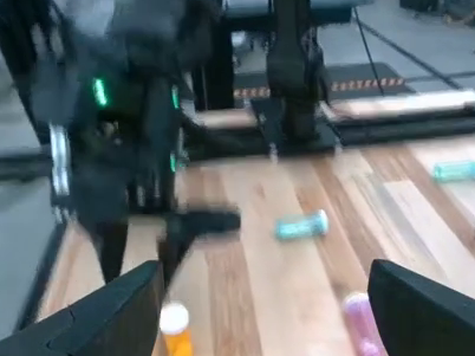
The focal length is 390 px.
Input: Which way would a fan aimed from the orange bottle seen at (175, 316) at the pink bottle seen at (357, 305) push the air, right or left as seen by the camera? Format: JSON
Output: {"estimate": "right"}
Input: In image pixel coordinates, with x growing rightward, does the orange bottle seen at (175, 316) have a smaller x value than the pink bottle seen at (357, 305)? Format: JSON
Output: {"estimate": "yes"}
